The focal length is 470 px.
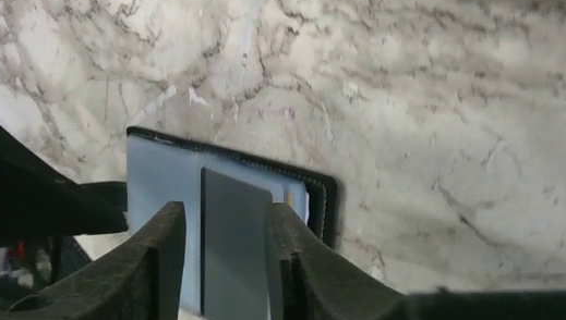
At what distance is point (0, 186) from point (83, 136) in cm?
14.1

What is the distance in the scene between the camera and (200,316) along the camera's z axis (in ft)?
0.86

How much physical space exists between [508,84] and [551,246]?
2.01 inches

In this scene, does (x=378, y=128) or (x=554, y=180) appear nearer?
(x=554, y=180)

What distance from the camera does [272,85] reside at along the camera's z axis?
0.21 metres

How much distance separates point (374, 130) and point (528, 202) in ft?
0.19

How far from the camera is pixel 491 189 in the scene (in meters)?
0.16

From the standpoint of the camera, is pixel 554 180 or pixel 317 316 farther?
pixel 554 180

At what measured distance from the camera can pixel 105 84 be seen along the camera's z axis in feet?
1.04

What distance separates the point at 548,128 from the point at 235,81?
137 mm

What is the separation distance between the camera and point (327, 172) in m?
0.20

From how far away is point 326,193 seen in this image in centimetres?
19.7

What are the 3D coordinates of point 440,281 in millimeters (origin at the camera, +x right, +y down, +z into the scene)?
(56, 44, 176)

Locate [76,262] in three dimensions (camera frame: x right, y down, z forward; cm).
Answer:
(-17.4, 8.7, 38.7)

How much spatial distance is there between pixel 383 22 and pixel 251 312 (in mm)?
147

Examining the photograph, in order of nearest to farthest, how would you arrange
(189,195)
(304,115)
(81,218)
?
1. (304,115)
2. (81,218)
3. (189,195)

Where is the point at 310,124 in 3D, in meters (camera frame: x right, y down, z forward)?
(0.011, -0.015, 0.205)

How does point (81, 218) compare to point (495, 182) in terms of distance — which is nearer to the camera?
point (495, 182)

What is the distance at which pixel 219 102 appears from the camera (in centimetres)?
24.1

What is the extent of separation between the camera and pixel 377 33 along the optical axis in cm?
17.7

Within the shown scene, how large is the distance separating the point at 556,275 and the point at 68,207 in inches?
7.91

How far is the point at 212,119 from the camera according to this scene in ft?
0.81

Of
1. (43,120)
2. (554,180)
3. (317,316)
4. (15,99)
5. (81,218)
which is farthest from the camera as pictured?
(15,99)
